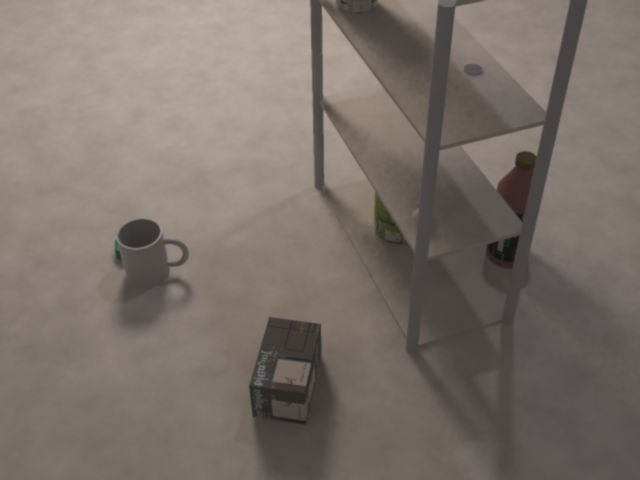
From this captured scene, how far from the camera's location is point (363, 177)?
147.7 cm

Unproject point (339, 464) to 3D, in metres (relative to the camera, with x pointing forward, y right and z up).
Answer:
(1.074, 0.025, -0.291)

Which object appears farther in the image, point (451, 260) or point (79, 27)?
point (79, 27)

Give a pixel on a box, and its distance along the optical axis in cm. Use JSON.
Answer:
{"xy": [286, 371], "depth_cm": 109.2}

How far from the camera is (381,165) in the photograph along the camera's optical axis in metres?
1.214

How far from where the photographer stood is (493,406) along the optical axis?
113.5 cm

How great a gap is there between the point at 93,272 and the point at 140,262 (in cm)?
11.2

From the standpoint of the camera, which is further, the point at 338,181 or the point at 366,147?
the point at 338,181

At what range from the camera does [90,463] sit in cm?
108.0

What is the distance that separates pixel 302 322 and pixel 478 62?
0.422m

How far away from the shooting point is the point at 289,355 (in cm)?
111.1

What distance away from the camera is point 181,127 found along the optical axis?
63.06 inches

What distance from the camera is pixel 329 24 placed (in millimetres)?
1873

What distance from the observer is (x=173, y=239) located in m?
1.271

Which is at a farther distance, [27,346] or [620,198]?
[620,198]

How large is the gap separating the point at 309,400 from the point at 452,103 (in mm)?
437

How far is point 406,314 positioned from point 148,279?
403mm

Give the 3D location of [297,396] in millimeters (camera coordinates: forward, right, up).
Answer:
(1074, -29, -203)
